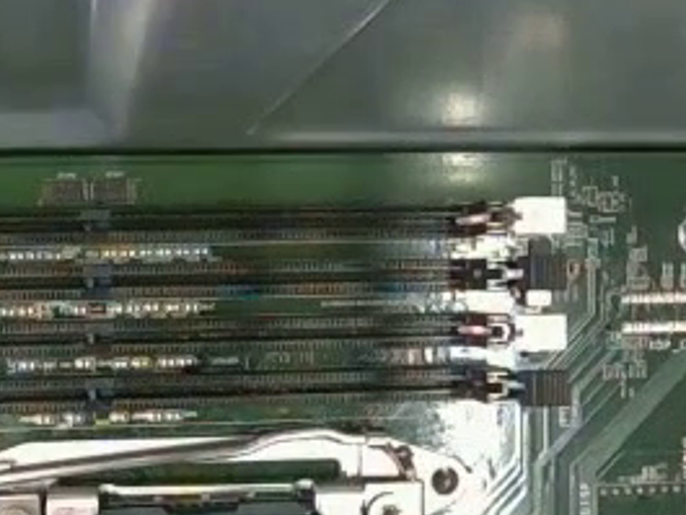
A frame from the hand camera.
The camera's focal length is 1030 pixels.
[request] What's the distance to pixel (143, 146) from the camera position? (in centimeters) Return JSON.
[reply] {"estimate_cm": 18.6}
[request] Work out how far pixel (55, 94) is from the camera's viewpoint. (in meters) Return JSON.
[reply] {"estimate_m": 0.155}
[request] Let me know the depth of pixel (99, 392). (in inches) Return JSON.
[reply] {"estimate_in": 7.3}
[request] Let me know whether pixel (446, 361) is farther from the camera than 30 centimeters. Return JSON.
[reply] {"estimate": false}
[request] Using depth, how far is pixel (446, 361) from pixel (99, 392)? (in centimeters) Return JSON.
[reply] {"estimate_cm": 6.6}
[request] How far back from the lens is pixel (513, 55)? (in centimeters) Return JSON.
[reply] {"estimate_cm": 13.1}
